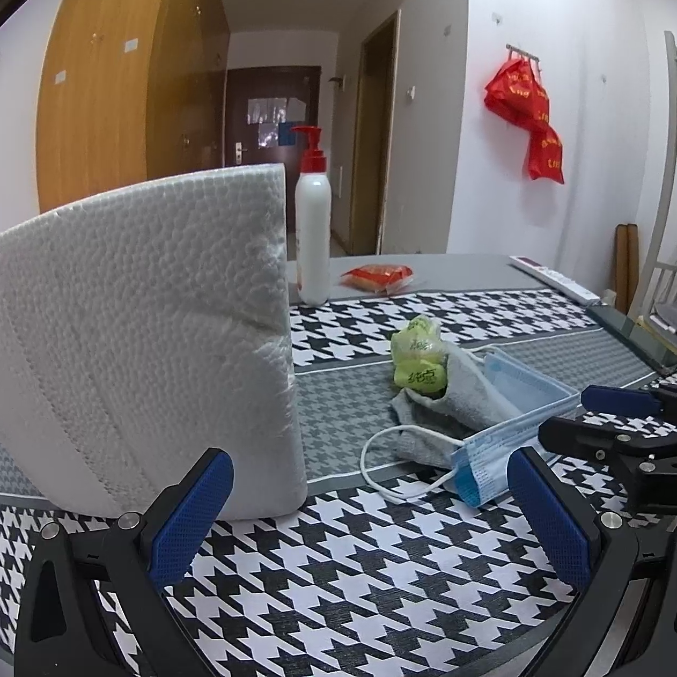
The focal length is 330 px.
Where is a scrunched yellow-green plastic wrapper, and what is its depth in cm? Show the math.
Position in the image: (419, 353)
Opposite edges: (392, 358), (446, 352)
Size in the image = √((446 - 392)² + (358 - 352)²) = 54 px
Actual size ≈ 3.9 cm
Distance from the camera = focal length × actual size / size in the image = 330 × 3.9 / 54 = 23.8 cm
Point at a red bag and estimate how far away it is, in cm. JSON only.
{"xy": [547, 150], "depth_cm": 115.2}
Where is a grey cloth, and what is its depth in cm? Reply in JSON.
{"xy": [469, 406], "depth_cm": 18.6}
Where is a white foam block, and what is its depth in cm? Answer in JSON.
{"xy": [118, 334], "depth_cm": 8.2}
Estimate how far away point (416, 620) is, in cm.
11.4
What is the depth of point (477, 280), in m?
0.47
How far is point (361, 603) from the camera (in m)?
0.12
